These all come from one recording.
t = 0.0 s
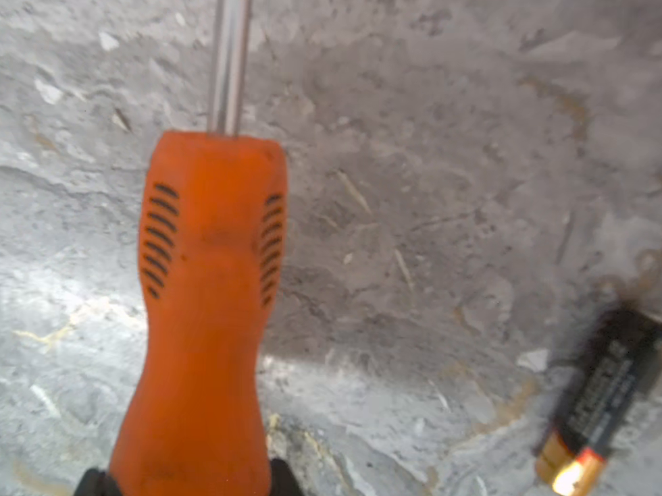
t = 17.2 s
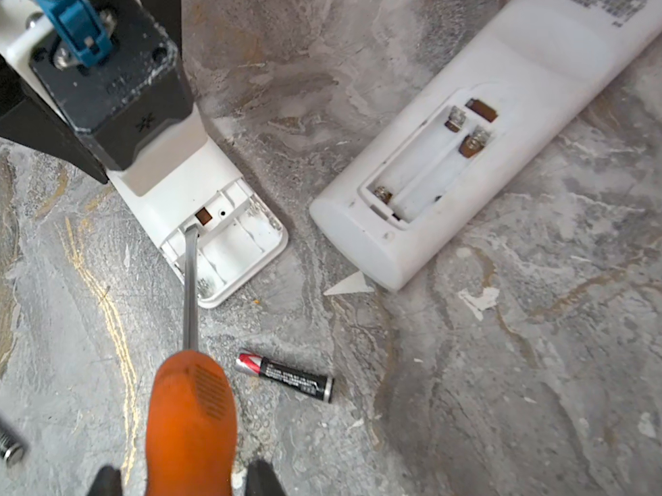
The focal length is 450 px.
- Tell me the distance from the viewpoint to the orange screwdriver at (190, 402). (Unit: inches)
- 3.9 inches
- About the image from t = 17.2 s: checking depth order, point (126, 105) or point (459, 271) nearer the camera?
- Point (126, 105)
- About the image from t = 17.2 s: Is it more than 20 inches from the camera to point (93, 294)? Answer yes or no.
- No
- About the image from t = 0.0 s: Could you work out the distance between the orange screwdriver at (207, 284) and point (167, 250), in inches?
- 0.3 inches
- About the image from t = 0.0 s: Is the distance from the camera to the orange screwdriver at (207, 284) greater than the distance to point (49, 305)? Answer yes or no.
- No
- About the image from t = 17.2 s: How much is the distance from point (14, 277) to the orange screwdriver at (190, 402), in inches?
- 7.4 inches
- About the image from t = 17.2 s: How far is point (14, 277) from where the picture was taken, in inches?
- 8.6 inches
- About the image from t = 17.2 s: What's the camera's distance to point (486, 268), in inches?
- 8.5 inches
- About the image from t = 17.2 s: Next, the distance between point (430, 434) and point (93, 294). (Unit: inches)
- 6.5 inches
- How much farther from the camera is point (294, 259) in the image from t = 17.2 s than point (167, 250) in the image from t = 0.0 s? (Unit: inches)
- 5.9 inches
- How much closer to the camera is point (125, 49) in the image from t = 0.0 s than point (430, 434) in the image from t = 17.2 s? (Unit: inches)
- 4.2 inches
